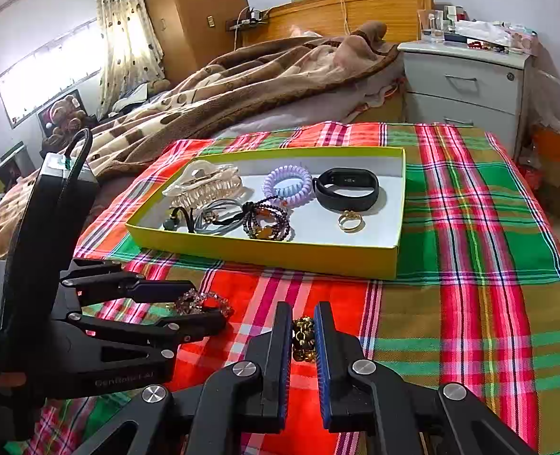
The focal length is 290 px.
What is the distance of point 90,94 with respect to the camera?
1.926 metres

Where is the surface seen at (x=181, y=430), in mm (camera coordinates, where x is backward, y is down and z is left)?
(-63, 54, 28)

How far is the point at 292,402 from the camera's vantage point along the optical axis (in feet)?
0.489

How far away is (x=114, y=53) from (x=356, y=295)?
109.29 inches

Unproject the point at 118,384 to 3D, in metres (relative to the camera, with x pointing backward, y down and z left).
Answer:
(-0.112, 0.075, 0.080)

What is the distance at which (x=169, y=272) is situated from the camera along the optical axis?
0.856ft

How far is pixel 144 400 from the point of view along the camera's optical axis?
6.2cm

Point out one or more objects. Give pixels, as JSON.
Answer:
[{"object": "gold chain", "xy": [302, 339]}]

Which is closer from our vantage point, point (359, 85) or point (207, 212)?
point (207, 212)

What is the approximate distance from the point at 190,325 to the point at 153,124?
0.896m

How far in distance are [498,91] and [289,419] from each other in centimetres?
88.0

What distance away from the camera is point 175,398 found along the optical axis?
0.227ft

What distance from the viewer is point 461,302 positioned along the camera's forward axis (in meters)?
0.165

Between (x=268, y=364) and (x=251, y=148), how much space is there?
38.3 cm

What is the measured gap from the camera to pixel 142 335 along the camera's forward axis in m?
0.145

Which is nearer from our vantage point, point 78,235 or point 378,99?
point 78,235

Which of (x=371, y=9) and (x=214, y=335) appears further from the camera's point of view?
(x=371, y=9)

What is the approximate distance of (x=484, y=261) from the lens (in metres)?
0.185
